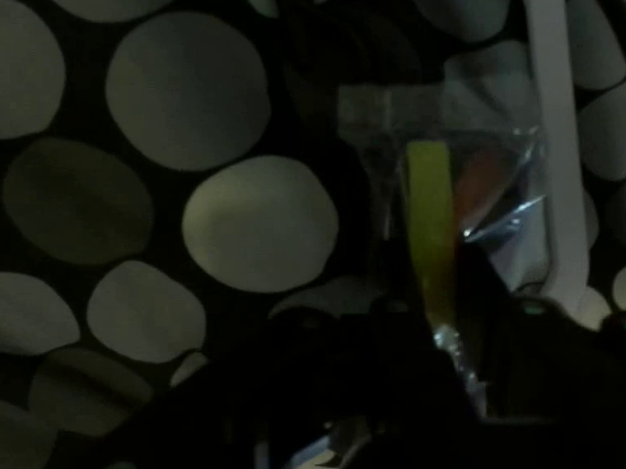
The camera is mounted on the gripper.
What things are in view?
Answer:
A clear plastic bag with a yellow strip and a reddish item inside, a white bar-like edge, part of a dark gripper, and a spotted cloth.
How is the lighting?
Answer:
The photo is very dark and dim, with a slightly blurry look.
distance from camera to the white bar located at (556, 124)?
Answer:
17.8 cm or so.
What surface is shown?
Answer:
Dark fabric with large pale spots
